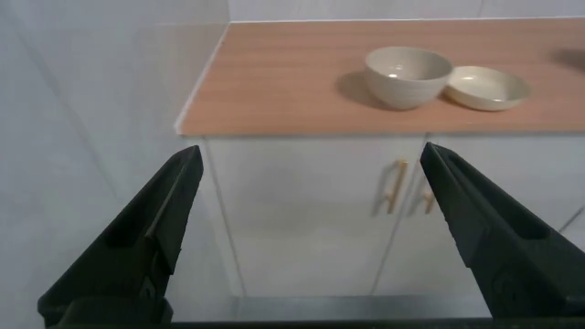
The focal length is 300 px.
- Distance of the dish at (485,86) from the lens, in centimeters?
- About 49.0 centimeters
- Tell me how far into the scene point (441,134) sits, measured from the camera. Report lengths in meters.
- About 0.440 meters
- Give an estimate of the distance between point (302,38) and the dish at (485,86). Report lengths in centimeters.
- About 39.1 centimeters
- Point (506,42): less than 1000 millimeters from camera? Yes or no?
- Yes
